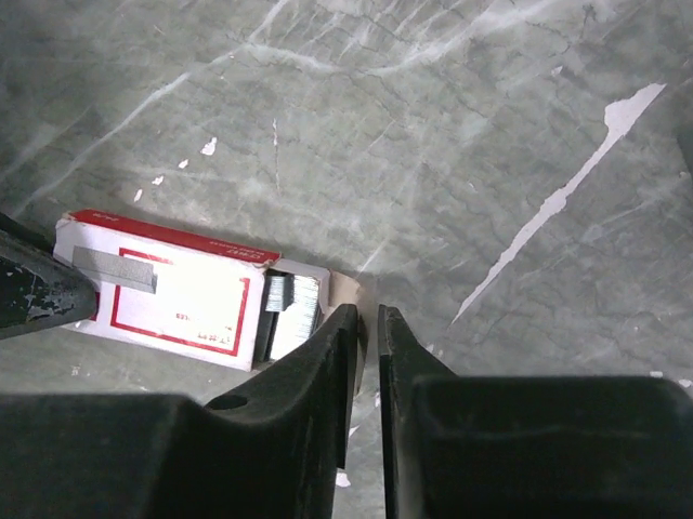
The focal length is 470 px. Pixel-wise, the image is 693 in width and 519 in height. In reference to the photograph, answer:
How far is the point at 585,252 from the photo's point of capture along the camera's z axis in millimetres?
152

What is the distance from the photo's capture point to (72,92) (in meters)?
0.162

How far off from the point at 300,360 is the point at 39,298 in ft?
0.301

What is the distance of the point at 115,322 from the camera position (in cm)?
15.9

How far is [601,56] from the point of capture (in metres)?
0.141

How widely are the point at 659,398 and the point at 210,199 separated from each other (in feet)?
0.496

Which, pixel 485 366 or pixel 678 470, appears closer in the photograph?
pixel 678 470

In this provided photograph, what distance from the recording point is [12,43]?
16.1cm

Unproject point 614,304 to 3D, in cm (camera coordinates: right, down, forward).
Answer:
(9.3, 1.6, 15.4)

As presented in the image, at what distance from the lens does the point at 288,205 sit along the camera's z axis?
16.1cm

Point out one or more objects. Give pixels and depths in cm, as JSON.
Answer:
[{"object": "small red-and-white cardboard box", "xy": [172, 292], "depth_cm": 15.4}, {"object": "silvery ribbed metal staples", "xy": [291, 308], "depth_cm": 15.8}]

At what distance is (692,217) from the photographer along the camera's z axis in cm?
14.6

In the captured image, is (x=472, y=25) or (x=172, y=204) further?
(x=172, y=204)

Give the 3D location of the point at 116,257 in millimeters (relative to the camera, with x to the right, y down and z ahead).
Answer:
(-72, -1, 154)

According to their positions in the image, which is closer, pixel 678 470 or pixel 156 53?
pixel 678 470

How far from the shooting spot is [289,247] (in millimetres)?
163

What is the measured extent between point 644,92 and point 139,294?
0.571 feet

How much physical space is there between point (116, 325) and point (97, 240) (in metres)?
0.028
